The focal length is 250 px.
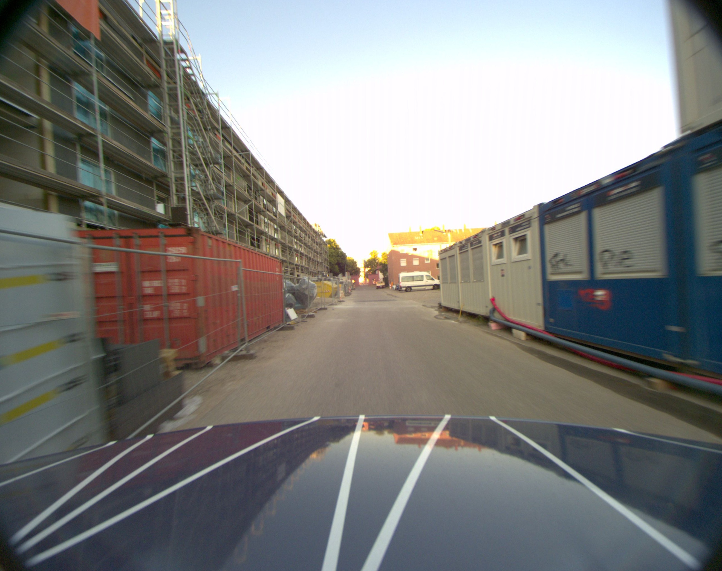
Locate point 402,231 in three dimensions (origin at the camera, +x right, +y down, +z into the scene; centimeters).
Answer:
(937, -1335, 5993)

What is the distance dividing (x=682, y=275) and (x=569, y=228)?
1958mm

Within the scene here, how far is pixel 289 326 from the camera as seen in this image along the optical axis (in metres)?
10.2

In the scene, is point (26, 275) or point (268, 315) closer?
point (26, 275)

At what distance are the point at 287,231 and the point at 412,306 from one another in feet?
71.6

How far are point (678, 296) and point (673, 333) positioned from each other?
18.5 inches

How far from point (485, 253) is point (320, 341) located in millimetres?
5775

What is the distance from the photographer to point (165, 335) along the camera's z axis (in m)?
4.61

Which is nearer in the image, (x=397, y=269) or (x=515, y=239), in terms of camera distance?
(x=515, y=239)

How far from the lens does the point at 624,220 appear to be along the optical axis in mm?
3772

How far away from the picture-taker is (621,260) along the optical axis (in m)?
3.85

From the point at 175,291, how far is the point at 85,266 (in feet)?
8.98

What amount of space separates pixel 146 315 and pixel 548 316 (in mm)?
7880

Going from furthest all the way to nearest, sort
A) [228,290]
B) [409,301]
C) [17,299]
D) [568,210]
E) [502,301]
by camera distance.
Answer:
[409,301] > [502,301] > [228,290] > [568,210] > [17,299]

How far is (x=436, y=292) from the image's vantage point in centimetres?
2869

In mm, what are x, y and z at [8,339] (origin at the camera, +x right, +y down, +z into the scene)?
(-2353, 339, 1685)

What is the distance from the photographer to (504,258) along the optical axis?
699cm

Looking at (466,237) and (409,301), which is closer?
(409,301)

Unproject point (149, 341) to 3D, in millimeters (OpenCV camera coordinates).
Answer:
(-3835, 954, 4579)

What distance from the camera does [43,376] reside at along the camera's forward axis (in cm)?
185

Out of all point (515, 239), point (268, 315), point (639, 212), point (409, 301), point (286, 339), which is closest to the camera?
point (639, 212)

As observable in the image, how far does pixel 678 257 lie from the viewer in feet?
10.3

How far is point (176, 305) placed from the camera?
15.3ft
